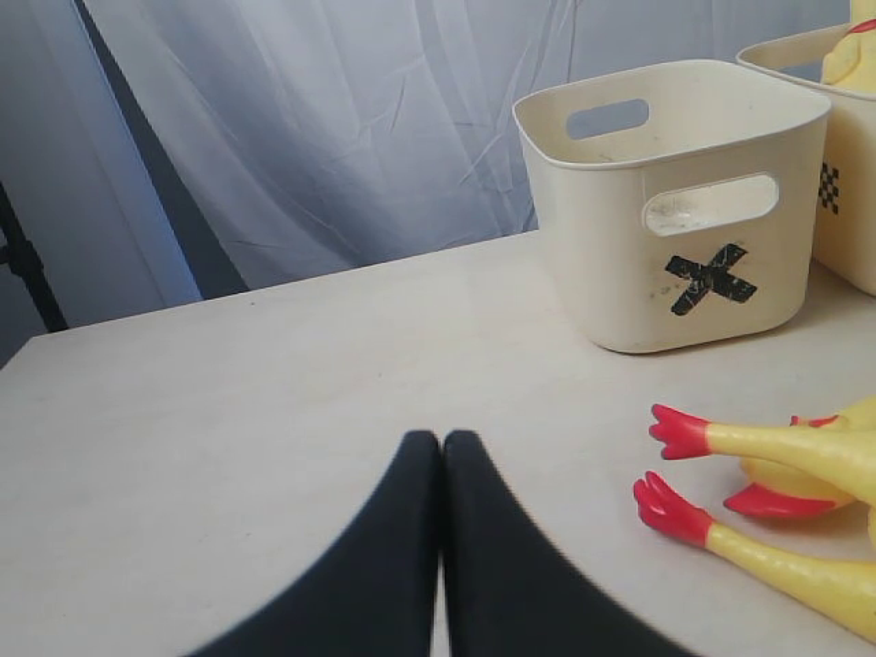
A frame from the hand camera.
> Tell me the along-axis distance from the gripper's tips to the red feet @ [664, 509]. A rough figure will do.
about 17 cm
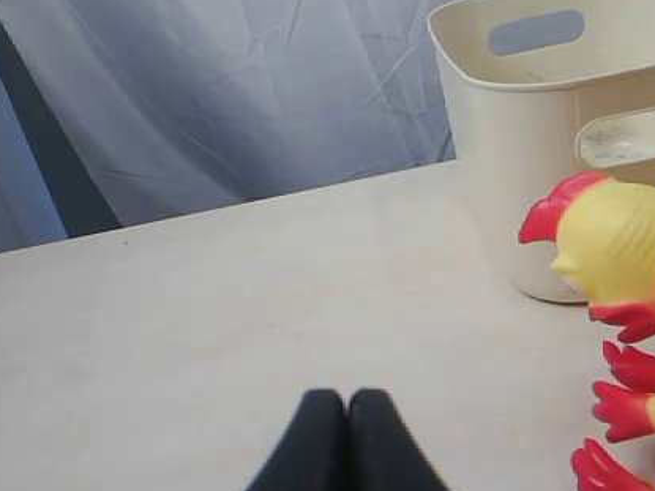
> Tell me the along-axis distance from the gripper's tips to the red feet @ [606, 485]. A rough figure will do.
about 16 cm
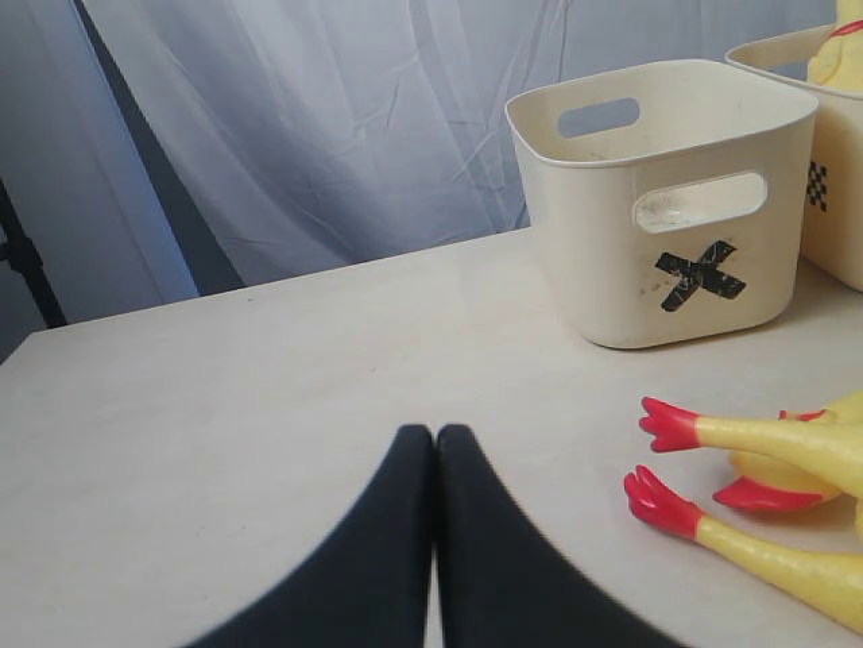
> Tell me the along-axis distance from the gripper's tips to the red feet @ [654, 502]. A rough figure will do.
about 17 cm
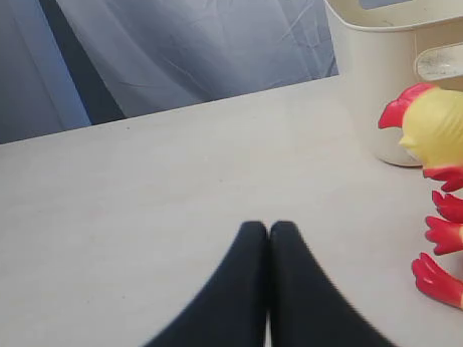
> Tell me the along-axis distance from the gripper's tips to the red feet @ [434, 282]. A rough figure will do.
about 16 cm
